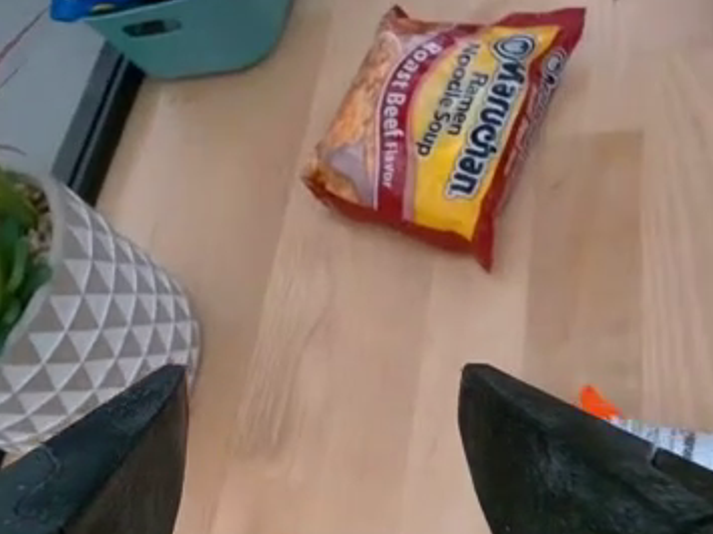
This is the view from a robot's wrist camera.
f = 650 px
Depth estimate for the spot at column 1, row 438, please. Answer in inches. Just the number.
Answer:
11.1
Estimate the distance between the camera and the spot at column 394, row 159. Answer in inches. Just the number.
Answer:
12.9
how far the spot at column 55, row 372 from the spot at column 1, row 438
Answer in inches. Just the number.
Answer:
2.1
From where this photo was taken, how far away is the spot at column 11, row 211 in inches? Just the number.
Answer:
10.7
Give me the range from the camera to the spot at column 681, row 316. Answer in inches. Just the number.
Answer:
11.5
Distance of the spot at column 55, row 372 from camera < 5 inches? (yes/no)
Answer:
no
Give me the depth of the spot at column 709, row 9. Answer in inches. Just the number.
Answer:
14.1
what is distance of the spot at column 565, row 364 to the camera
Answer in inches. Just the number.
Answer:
11.7
